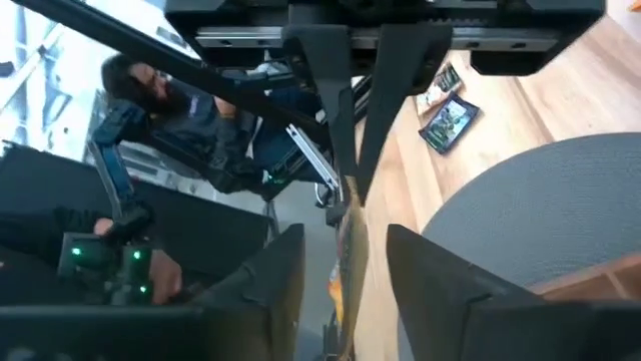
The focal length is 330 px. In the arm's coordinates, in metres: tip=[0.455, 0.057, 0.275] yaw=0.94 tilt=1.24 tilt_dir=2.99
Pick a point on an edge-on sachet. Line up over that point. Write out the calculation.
Edge-on sachet: at (345, 266)
Where the gripper would land: (631, 338)
Gap right in the picture: about -0.018 m
Gap up in the picture: about -0.001 m
Picture right, in the arm's axes = (cos(yaw), sin(yaw)) = (cos(0.94), sin(0.94)) = (0.590, 0.808)
Picture up, in the arm's axes = (-sin(yaw), cos(yaw)) = (-0.808, 0.590)
Move = gap right * picture right + gap up * picture up = -0.018 * (0.590, 0.808) + (-0.001) * (-0.808, 0.590) = (-0.010, -0.015) m
Target = tip + move = (0.455, 0.057) + (-0.010, -0.015) = (0.445, 0.042) m
Length of the move = sqrt((-0.010)^2 + (-0.015)^2) = 0.018 m
Lined up already (within 0.02 m)? 0.018 < 0.02, so yes
